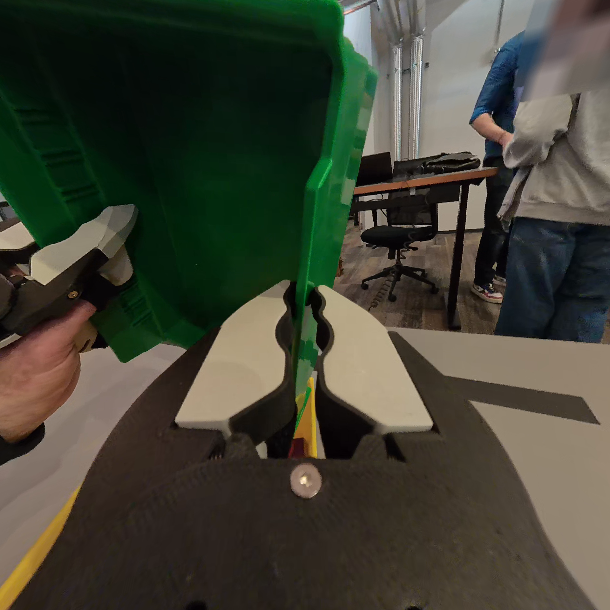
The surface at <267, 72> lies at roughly 14.5 cm from the camera.
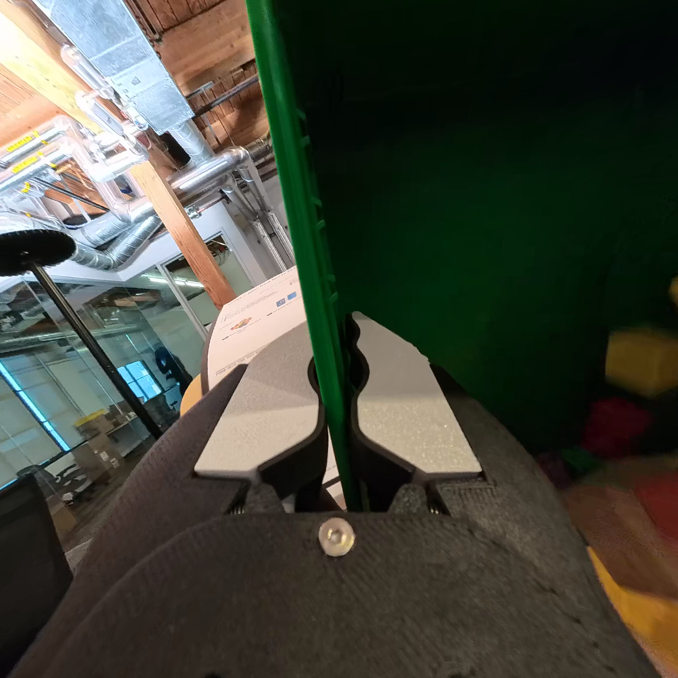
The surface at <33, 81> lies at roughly 164.6 cm from the camera.
